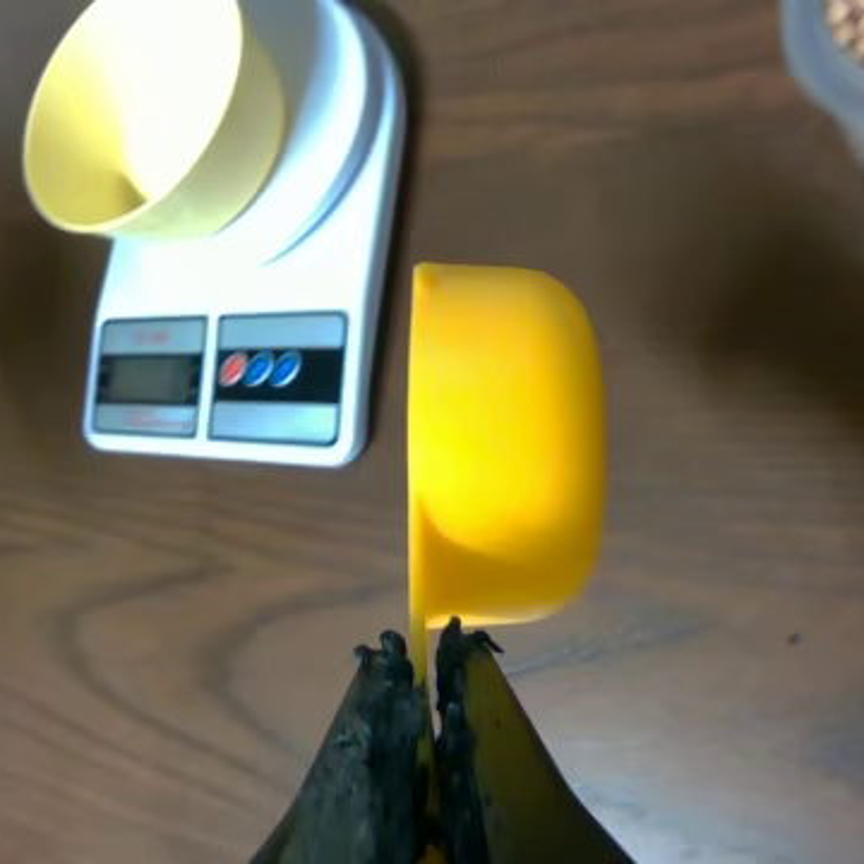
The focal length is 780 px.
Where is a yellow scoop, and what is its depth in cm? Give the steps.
Pixel: (510, 411)
Edge pixels: (507, 270), (507, 622)
Apparent size = 622 - 270 = 352 px
Actual size ~ 4.8 cm
Distance from the camera = focal length * actual size / apparent size = 780 * 4.8 / 352 = 10.6 cm
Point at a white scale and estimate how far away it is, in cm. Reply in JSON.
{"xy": [236, 315], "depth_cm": 34.2}
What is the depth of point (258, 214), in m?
0.33
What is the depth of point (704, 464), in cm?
26.2
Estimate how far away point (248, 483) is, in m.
0.34
